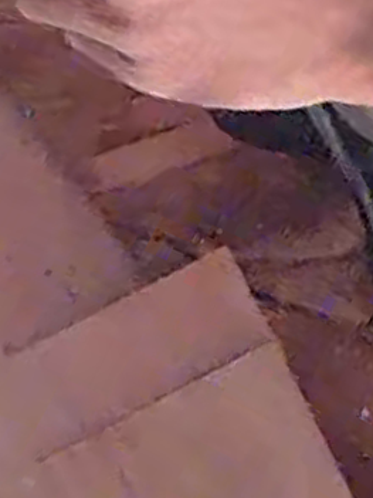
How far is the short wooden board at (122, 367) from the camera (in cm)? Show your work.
Edges: (10, 423), (252, 296)
Actual size ≈ 14.0 cm
Size in the image = √((252 - 10)² + (423 - 296)²) = 273 px
Focal length ≈ 960 px
Distance = focal length · actual size / size in the image = 960 · 14.0 / 273 = 49.2 cm
